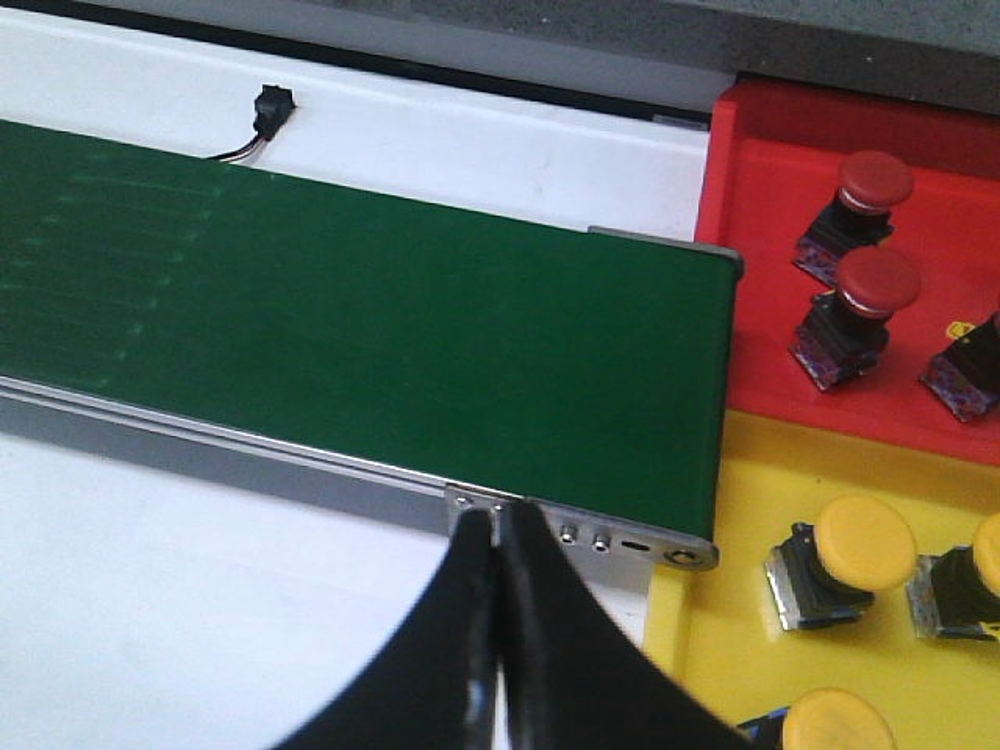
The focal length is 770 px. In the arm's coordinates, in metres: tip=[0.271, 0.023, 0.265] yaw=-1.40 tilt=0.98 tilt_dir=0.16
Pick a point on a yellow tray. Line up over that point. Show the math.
Yellow tray: at (716, 636)
Where the gripper would land: below the image
Offset right in the image ≈ 0.097 m
Offset up in the image ≈ 0.059 m
Image right, in the arm's axes = (cos(yaw), sin(yaw)) = (cos(-1.40), sin(-1.40)) = (0.170, -0.985)
Image up, in the arm's axes = (-sin(yaw), cos(yaw)) = (0.985, 0.170)
Move = offset right × image right + offset up × image up = 0.097 × (0.170, -0.985) + 0.059 × (0.985, 0.170) = (0.075, -0.086) m
Goal = tip + move = (0.271, 0.023) + (0.075, -0.086) = (0.346, -0.063) m
Length of the move = √(0.075² + (-0.086)²) = 0.114 m
Lined up already (within 0.02 m)? 0.114 ≥ 0.02, so no
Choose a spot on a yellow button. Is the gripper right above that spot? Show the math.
Yellow button: at (866, 546)
Where the gripper would land: below the image
Offset right in the image ≈ 0.138 m
Offset up in the image ≈ 0.071 m
Image right, in the arm's axes = (cos(yaw), sin(yaw)) = (cos(-1.40), sin(-1.40)) = (0.170, -0.985)
Image up, in the arm's axes = (-sin(yaw), cos(yaw)) = (0.985, 0.170)
Move = offset right × image right + offset up × image up = 0.138 × (0.170, -0.985) + 0.071 × (0.985, 0.170) = (0.093, -0.124) m
Goal = tip + move = (0.271, 0.023) + (0.093, -0.124) = (0.364, -0.101) m
Length of the move = √(0.093² + (-0.124)²) = 0.155 m
Lined up (within 0.02 m)? 0.155 ≥ 0.02, so no
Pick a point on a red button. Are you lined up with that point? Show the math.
Red button: at (877, 178)
Where the gripper would land: below the image
Offset right in the image ≈ 0.196 m
Offset up in the image ≈ 0.265 m
Image right, in the arm's axes = (cos(yaw), sin(yaw)) = (cos(-1.40), sin(-1.40)) = (0.170, -0.985)
Image up, in the arm's axes = (-sin(yaw), cos(yaw)) = (0.985, 0.170)
Move = offset right × image right + offset up × image up = 0.196 × (0.170, -0.985) + 0.265 × (0.985, 0.170) = (0.294, -0.148) m
Goal = tip + move = (0.271, 0.023) + (0.294, -0.148) = (0.565, -0.125) m
Length of the move = √(0.294² + (-0.148)²) = 0.329 m
Lined up (within 0.02 m)? 0.329 ≥ 0.02, so no
